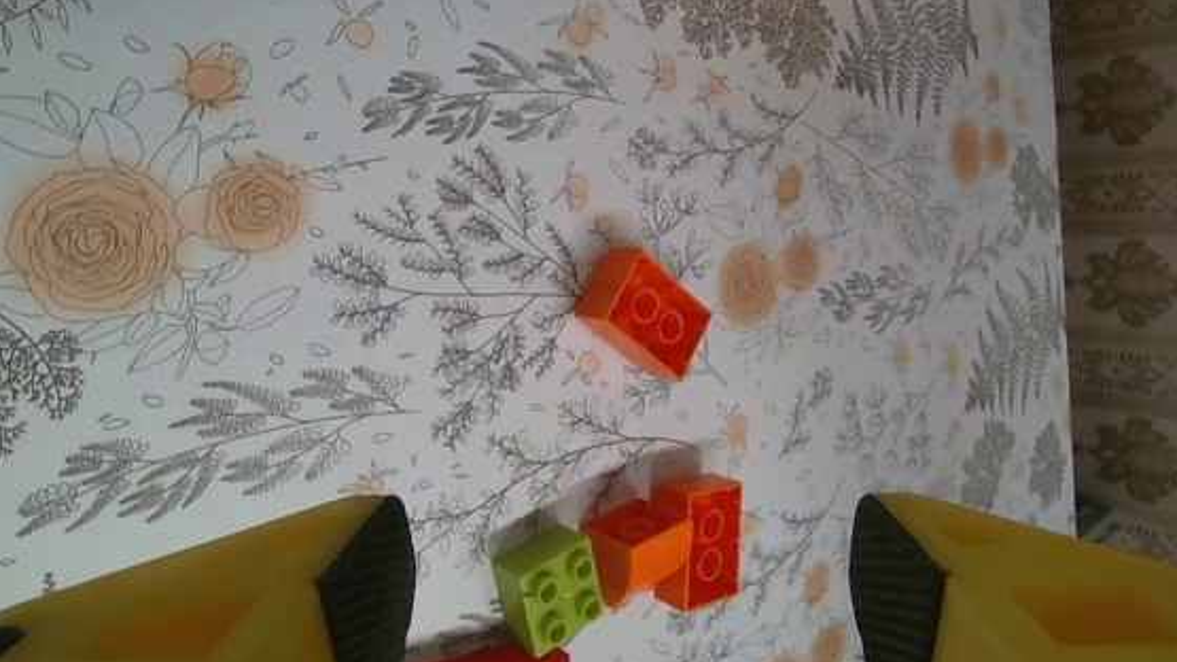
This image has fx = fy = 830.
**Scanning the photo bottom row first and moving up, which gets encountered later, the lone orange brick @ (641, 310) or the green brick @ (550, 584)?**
the lone orange brick

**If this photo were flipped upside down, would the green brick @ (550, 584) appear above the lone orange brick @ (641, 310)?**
yes

